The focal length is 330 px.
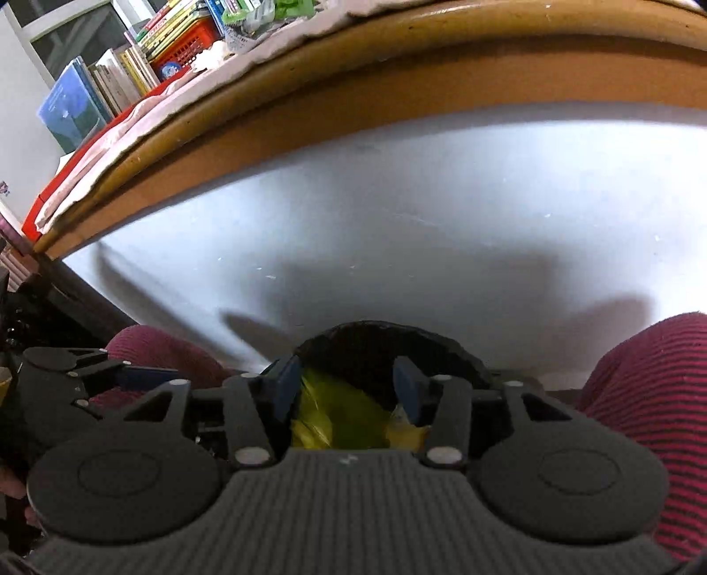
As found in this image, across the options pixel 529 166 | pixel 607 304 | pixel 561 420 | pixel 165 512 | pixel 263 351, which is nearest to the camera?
pixel 165 512

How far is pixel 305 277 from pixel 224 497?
0.338 m

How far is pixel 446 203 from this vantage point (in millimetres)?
241

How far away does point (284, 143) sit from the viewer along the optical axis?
19.1cm

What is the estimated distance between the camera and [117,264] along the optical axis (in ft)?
1.632

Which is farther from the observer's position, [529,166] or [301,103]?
[529,166]

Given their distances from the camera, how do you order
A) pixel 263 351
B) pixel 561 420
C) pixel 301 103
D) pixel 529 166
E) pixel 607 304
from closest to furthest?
pixel 561 420 < pixel 301 103 < pixel 529 166 < pixel 607 304 < pixel 263 351

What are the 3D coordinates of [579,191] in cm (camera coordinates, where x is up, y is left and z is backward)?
(6.7, -16.8, -19.2)

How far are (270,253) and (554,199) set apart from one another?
0.282 m

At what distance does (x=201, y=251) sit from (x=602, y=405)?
1.407 ft

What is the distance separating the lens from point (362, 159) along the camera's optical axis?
22.7 centimetres

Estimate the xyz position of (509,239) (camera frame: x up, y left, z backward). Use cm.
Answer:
(3.6, -13.4, -25.2)

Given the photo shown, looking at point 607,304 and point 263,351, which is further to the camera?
point 263,351

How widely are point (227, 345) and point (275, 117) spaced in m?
0.605

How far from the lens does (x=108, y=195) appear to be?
0.277 meters

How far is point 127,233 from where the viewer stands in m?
0.394

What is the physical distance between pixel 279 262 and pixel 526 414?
326 millimetres

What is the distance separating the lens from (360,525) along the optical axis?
0.040 metres

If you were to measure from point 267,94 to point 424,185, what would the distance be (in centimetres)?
13.1

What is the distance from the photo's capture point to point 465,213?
24.3 cm

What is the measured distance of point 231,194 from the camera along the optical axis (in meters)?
0.289

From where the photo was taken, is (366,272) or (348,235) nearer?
(348,235)

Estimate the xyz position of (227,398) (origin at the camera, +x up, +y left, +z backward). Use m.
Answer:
(-0.031, 0.033, -0.080)
